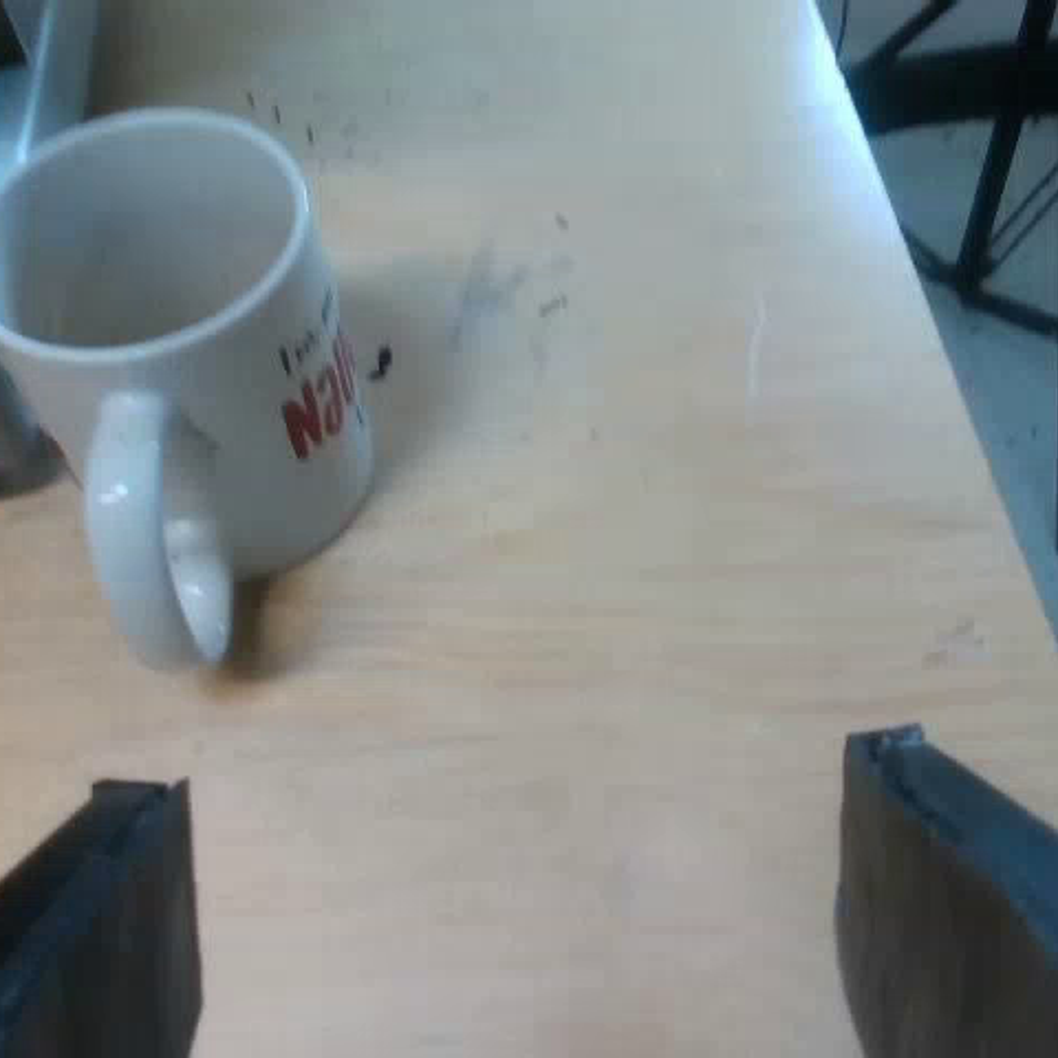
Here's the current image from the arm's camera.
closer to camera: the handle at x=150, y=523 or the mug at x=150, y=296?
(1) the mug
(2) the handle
2
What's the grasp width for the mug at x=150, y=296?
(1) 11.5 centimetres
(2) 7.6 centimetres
2
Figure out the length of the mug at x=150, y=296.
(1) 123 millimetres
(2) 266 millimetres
1
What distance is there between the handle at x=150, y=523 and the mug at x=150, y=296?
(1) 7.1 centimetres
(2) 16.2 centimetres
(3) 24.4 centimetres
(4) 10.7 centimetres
4
